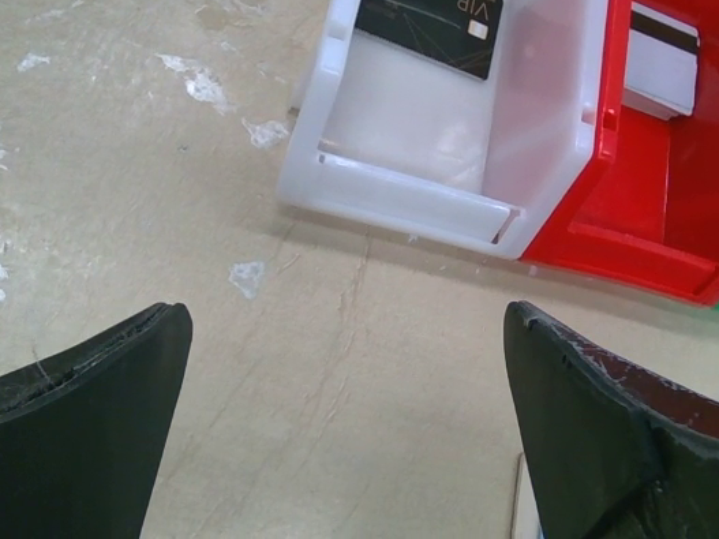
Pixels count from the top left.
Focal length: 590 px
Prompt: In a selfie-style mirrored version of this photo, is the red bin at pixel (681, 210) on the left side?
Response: yes

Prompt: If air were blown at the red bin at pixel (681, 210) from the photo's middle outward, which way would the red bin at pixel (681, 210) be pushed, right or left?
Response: right

